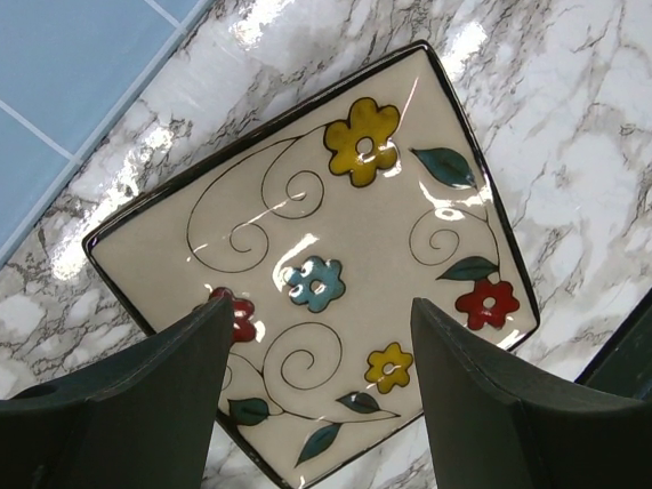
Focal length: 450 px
Estimate how far point (363, 295) lies from point (572, 43) in the physical scene.
Answer: about 212mm
Could you estimate how far point (459, 467) is from the camera?
Answer: about 91mm
How far away from the viewer does point (536, 87) sit?
Answer: about 286mm
Under 500mm from the camera, point (265, 406)?
Answer: yes
Distance of point (572, 43) from the lens?
Answer: about 284mm
Point (363, 295) vs point (182, 392), which is nearer the lens?
Answer: point (182, 392)
Calculate the distance from point (447, 238) to point (459, 467).
Answer: about 202mm
